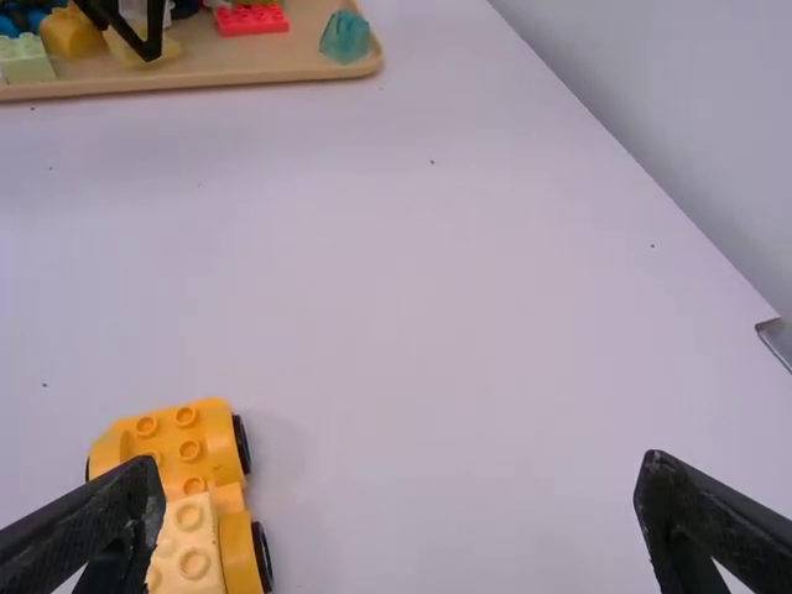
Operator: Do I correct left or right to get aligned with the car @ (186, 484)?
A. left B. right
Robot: A. left
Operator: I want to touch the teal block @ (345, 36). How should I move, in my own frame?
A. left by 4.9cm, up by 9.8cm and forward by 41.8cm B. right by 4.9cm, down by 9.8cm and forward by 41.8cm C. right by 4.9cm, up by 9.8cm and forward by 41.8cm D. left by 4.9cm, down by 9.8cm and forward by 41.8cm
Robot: A. left by 4.9cm, up by 9.8cm and forward by 41.8cm
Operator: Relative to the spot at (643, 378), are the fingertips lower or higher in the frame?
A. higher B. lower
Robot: B. lower
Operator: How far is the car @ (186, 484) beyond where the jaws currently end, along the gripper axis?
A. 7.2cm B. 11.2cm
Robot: A. 7.2cm
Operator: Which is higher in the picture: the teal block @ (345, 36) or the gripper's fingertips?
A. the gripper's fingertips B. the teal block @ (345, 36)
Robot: B. the teal block @ (345, 36)
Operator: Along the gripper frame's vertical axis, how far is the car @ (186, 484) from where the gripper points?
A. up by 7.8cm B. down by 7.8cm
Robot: B. down by 7.8cm
